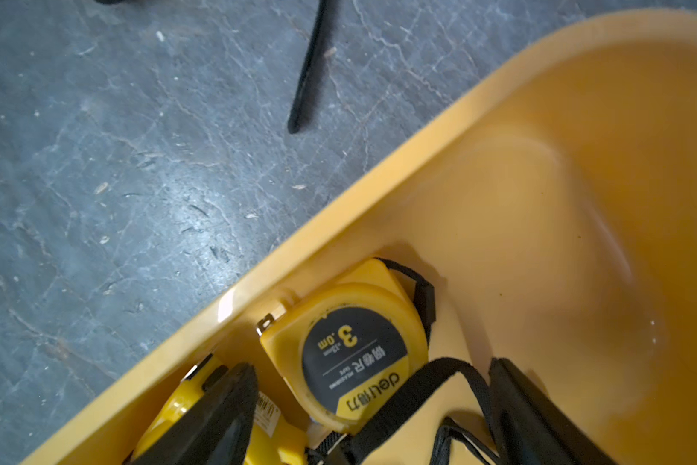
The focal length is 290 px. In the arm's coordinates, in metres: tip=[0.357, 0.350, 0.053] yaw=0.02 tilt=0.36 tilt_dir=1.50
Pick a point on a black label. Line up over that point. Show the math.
Black label: at (352, 351)
Going straight down, the gripper lands at: (371, 371)
Gap right in the picture ≈ -0.007 m
Gap up in the picture ≈ 0.007 m
Picture right, in the arm's axes = (cos(yaw), sin(yaw)) = (cos(0.02), sin(0.02)) = (1.000, 0.020)
Picture up, in the arm's axes = (-sin(yaw), cos(yaw)) = (-0.020, 1.000)
Move = gap right * picture right + gap up * picture up = -0.007 * (1.000, 0.020) + 0.007 * (-0.020, 1.000) = (-0.007, 0.007) m
New position = tip + move = (0.357, 0.350) + (-0.007, 0.007) = (0.350, 0.357) m
Distance to move = sqrt((-0.007)^2 + 0.007^2) = 0.010 m
Lined up before moving (within 0.02 m)? 0.010 < 0.02, so yes
